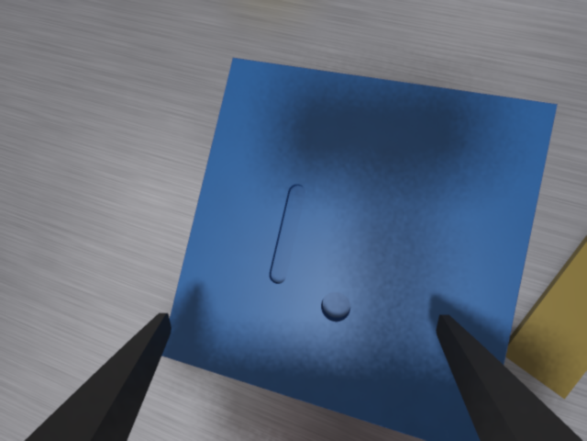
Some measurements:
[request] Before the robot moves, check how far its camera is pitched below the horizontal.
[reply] 80 degrees
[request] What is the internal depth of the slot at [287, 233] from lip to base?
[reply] 4 mm
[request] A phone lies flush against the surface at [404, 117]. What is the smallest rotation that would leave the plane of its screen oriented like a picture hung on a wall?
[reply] 90 degrees
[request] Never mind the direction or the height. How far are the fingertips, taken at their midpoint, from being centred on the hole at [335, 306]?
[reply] 11 mm
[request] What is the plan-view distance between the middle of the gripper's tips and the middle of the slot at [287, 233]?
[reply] 33 mm
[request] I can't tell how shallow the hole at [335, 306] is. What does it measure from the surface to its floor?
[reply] 9 mm
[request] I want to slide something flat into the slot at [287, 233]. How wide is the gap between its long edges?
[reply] 8 mm
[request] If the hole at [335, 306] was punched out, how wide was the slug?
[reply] 12 mm
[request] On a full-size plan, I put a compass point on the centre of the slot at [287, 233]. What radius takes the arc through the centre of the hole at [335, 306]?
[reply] 36 mm
